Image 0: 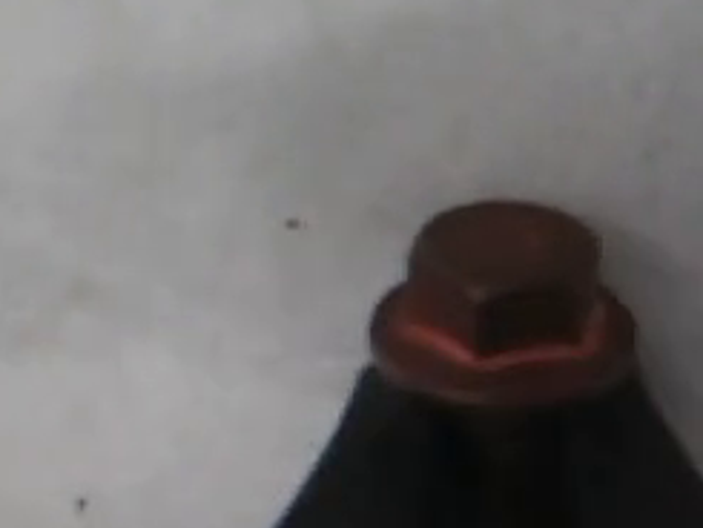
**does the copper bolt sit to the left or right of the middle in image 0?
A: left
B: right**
B

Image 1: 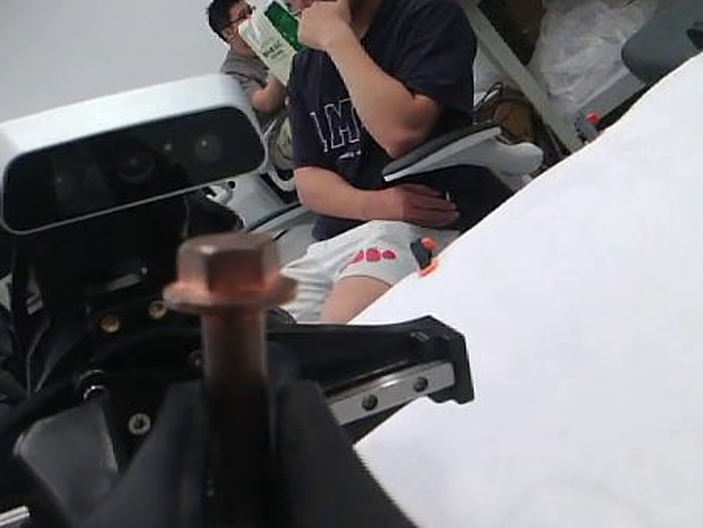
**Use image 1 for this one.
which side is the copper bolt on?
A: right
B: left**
B

